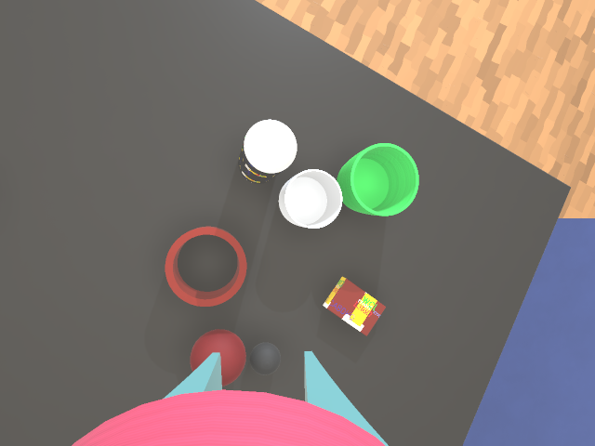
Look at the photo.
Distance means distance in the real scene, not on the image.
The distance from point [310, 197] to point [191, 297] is 199 millimeters.
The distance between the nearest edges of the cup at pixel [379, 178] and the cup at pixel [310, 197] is 9 millimeters.
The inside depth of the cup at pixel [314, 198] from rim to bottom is 57 millimeters.
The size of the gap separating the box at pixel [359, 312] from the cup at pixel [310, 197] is 82 millimeters.
